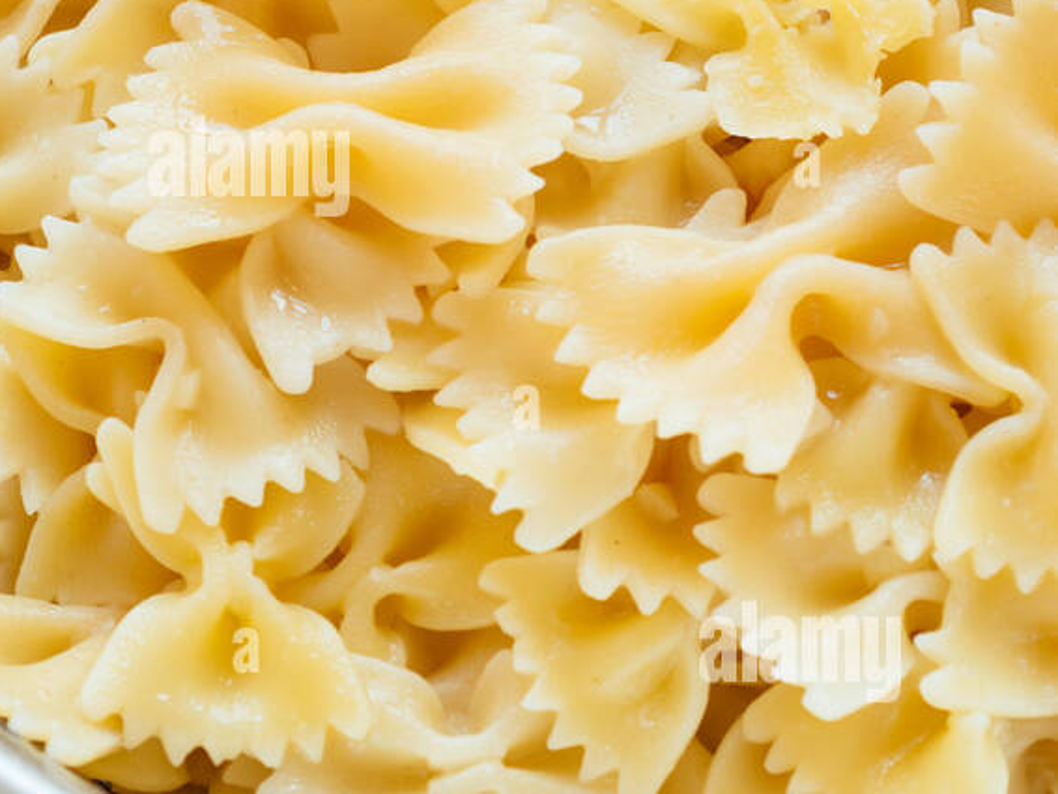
Say the depth of the bow-tie pasta piece at x=333, y=133.
Somewhere near 35.1 centimetres.
Along whichever side is longest, how long is the bow-tie pasta piece at x=333, y=133?
5.0 centimetres.
